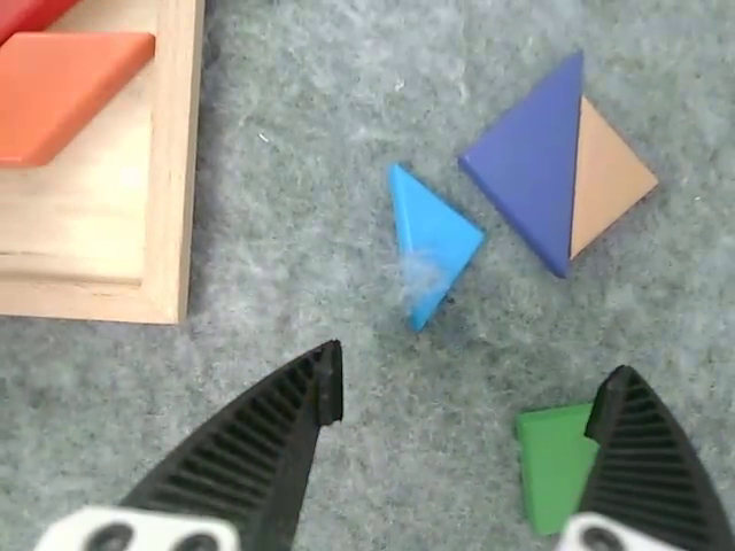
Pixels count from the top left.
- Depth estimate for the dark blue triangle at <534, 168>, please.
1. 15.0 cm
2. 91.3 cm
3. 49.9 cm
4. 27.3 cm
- 1
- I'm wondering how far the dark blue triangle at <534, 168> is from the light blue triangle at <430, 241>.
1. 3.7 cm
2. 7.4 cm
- 1
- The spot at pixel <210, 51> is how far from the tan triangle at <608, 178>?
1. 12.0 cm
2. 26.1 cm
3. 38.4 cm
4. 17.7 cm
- 1
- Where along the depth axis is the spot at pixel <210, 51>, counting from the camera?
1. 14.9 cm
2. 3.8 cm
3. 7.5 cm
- 1
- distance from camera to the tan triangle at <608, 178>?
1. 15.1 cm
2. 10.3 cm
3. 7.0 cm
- 1
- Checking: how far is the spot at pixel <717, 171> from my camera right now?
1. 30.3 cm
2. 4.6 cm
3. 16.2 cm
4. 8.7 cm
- 3
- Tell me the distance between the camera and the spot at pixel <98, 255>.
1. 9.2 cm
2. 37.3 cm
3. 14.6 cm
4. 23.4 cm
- 3
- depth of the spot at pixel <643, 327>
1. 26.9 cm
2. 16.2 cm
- 2
